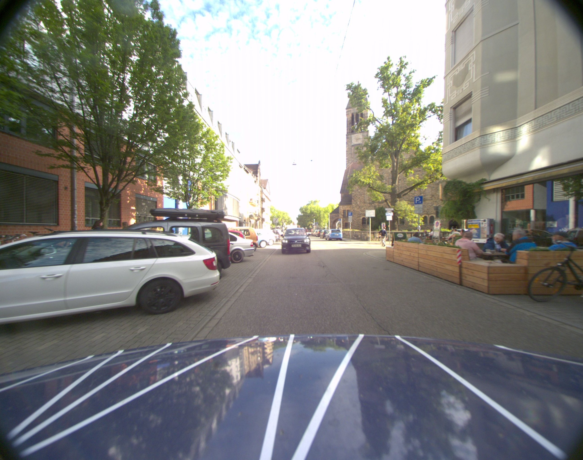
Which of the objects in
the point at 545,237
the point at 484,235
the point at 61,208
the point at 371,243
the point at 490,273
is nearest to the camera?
the point at 490,273

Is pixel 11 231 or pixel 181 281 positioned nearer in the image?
pixel 181 281

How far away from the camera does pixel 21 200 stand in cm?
887

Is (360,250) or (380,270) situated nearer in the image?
(380,270)

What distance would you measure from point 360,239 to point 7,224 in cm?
2687

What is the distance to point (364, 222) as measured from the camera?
1833 inches

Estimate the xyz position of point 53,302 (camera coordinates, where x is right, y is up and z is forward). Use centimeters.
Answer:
(-341, -100, 292)

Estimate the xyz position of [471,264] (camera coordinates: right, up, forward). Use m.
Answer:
(4.35, -0.78, 4.97)

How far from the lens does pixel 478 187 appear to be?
8.66m

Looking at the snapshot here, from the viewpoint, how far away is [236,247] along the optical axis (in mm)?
9034

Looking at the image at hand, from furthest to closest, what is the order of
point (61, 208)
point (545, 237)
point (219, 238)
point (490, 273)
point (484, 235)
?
point (61, 208) > point (484, 235) > point (545, 237) > point (219, 238) > point (490, 273)

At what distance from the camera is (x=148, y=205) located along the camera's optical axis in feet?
54.2

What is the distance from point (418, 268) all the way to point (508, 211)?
5.10 metres

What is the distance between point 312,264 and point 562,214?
41.7ft

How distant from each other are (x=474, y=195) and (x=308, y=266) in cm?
790

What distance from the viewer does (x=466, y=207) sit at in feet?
31.0

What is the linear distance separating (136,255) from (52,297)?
109 centimetres

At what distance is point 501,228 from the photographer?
8.20 metres

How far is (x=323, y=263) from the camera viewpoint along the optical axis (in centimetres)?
954

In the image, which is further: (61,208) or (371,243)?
(371,243)

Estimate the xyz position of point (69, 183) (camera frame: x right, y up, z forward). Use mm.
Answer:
(-11611, 2547, 10661)

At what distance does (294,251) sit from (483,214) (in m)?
10.3

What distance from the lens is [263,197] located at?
73540 millimetres
